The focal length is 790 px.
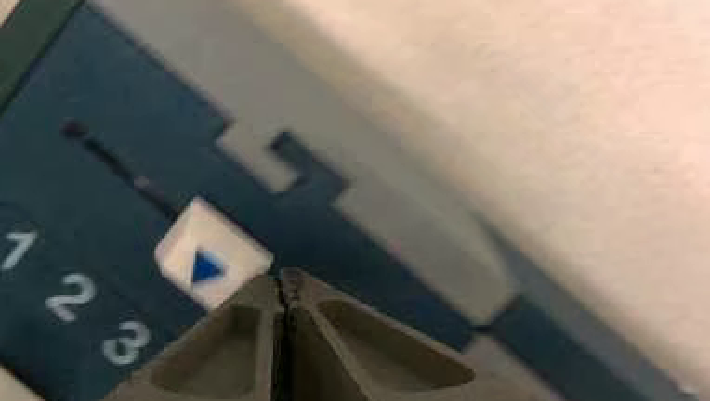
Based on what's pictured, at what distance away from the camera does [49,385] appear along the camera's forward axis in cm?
16.1

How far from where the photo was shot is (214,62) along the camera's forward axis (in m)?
0.15

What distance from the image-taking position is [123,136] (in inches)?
5.89

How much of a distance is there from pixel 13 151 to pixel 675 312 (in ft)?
0.63

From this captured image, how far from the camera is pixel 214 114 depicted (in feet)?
0.49

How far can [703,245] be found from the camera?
24.3 cm

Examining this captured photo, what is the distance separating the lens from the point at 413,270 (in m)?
0.15

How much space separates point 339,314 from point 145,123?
0.193 ft

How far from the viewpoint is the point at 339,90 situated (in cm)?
23.4

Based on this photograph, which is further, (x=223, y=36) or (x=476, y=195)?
(x=476, y=195)

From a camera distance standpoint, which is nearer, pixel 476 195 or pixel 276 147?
pixel 276 147

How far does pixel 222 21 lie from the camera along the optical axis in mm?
157

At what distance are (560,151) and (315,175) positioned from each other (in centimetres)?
10.9

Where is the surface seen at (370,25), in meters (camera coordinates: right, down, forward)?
(0.004, -0.051, 0.230)

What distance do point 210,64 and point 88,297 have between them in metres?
0.05

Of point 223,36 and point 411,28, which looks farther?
point 411,28

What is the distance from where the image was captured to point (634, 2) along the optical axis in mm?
230

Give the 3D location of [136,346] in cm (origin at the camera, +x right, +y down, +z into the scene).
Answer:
(-4.5, 3.0, 15.9)

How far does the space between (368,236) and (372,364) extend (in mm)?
57

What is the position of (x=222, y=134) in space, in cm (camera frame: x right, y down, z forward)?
(-2.6, -1.3, 15.0)

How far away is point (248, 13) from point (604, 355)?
0.438 feet
